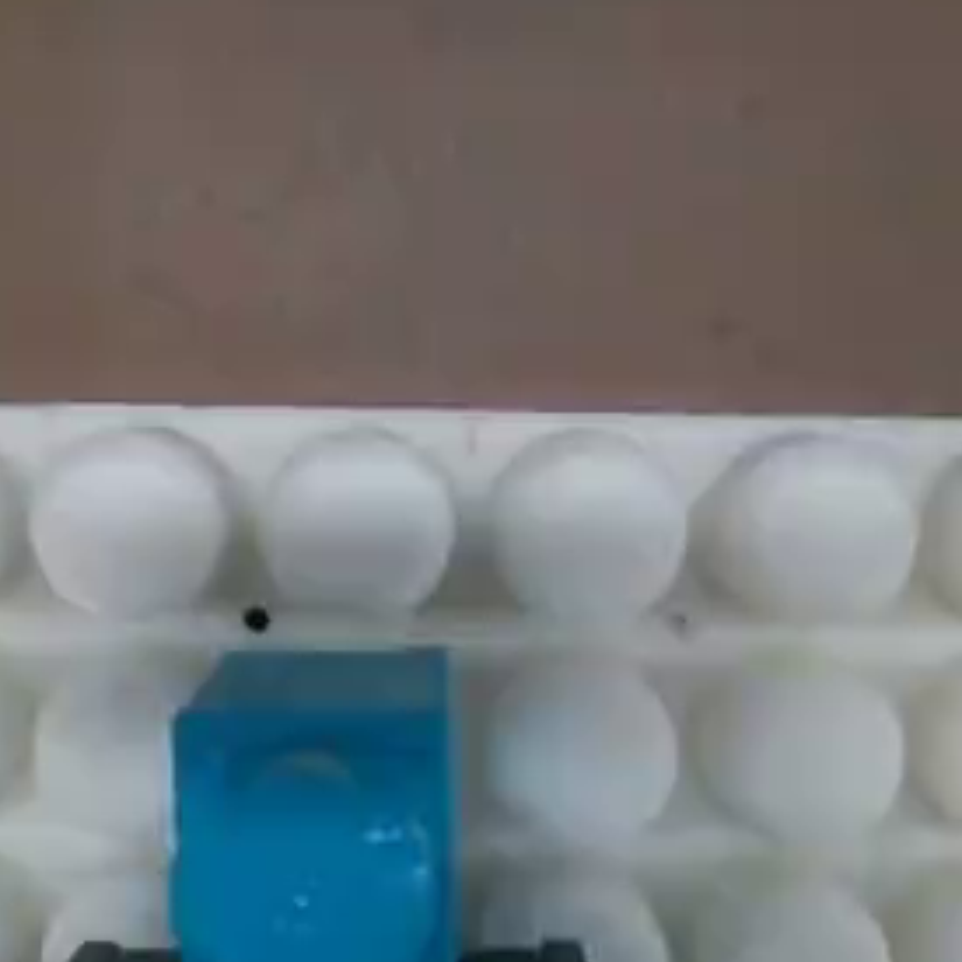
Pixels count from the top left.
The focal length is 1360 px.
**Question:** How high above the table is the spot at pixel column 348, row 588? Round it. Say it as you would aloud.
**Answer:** four centimetres

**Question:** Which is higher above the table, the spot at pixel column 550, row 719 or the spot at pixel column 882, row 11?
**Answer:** the spot at pixel column 550, row 719

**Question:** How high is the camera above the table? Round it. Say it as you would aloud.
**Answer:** twenty-two centimetres

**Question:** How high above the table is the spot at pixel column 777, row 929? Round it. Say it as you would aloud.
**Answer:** four centimetres

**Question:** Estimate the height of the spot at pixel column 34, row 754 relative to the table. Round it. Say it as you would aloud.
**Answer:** three centimetres

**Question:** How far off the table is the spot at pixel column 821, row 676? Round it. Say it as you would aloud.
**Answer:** four centimetres

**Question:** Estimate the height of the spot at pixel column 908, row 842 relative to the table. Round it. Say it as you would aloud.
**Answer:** three centimetres

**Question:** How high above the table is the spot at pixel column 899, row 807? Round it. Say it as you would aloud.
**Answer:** three centimetres

